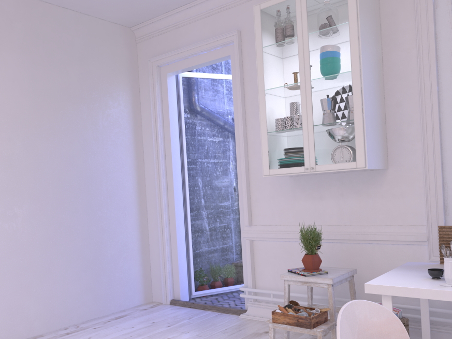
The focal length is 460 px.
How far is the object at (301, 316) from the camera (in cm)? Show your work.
Endpoints: (272, 310), (328, 320)
Real span ≈ 37.0 cm
Span in the image = √((328 - 272)² + (320 - 310)²) = 57 px
Depth = focal length × real span / span in the image = 460 × 37.0 / 57 = 298.6 cm
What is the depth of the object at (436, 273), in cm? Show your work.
Endpoints: (427, 270), (443, 270)
Real span ≈ 8.5 cm
Span in the image = 443 - 427 = 16 px
Depth = focal length × real span / span in the image = 460 × 8.5 / 16 = 244.4 cm
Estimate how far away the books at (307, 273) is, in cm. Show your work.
Endpoints: (287, 270), (326, 273)
Real span ≈ 28.0 cm
Span in the image = √((326 - 287)² + (273 - 270)²) = 39 px
Depth = focal length × real span / span in the image = 460 × 28.0 / 39 = 330.3 cm
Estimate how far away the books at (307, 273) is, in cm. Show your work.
Endpoints: (288, 272), (327, 272)
Real span ≈ 28.2 cm
Span in the image = 327 - 288 = 39 px
Depth = focal length × real span / span in the image = 460 × 28.2 / 39 = 332.6 cm
